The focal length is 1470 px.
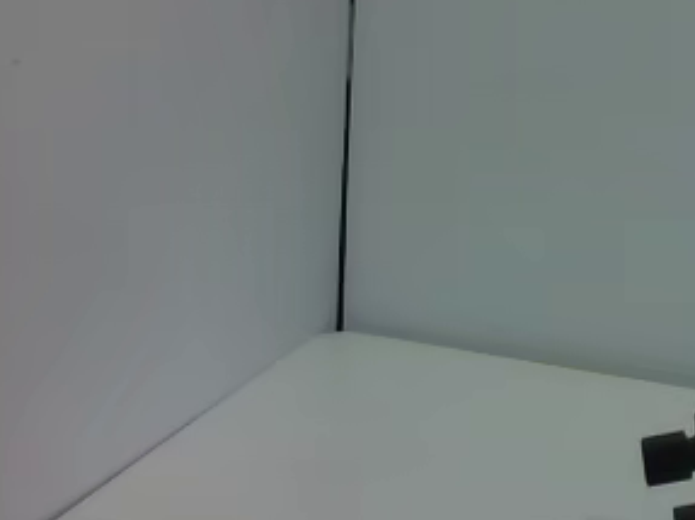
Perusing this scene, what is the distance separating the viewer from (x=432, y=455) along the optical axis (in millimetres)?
751

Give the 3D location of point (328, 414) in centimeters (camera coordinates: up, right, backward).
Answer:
(-8.4, -1.0, -79.7)

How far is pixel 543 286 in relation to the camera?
0.882m

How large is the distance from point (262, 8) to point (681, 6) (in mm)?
232

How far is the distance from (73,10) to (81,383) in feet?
0.547

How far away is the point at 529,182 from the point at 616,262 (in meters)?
0.070

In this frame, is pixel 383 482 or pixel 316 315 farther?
pixel 316 315

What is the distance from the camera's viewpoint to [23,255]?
0.609 m

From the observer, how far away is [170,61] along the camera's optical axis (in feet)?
2.272

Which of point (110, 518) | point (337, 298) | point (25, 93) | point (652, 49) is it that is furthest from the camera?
point (337, 298)

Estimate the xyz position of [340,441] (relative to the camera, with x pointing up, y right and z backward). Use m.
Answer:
(-0.094, -0.004, -0.765)

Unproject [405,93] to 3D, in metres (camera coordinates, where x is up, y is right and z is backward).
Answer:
(0.101, 0.035, -0.885)

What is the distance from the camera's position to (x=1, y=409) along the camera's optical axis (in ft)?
2.014

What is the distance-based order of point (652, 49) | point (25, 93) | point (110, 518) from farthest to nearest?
1. point (652, 49)
2. point (110, 518)
3. point (25, 93)

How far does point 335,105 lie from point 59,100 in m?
0.294

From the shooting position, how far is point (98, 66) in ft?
2.093

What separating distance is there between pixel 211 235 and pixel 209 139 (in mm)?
52

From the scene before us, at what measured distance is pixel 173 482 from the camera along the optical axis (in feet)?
2.331

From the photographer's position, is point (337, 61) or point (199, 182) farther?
point (337, 61)

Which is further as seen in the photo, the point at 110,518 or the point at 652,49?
the point at 652,49

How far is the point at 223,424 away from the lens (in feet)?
2.560

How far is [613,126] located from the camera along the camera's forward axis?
84.0 cm

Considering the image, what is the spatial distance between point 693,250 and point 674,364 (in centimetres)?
7.1
